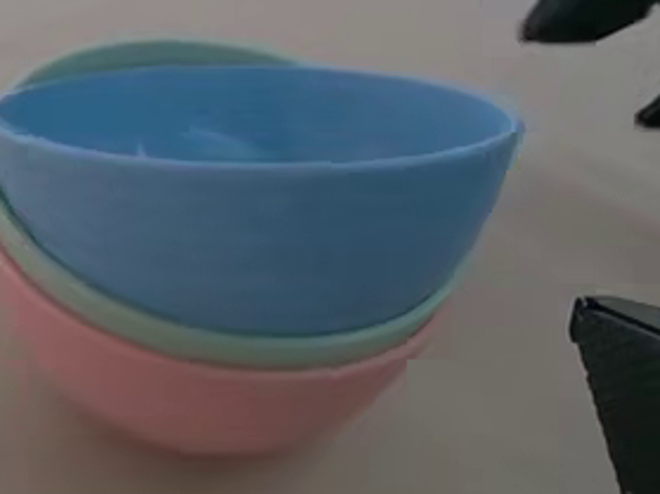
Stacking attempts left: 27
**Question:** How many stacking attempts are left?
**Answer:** There are 27 stacking attempts left.

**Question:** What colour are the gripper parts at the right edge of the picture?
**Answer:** The gripper parts at the right edge are black.

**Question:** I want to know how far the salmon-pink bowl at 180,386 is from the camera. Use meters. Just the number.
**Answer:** 0.204

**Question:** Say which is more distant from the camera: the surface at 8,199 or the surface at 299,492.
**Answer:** surface at 299,492

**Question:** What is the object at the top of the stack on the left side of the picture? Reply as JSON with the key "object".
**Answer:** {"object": "blue bowl"}

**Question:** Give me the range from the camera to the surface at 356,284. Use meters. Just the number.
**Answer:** 0.200

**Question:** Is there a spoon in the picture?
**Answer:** No, there is no spoon in the picture.

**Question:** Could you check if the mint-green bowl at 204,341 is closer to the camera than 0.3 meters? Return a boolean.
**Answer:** True

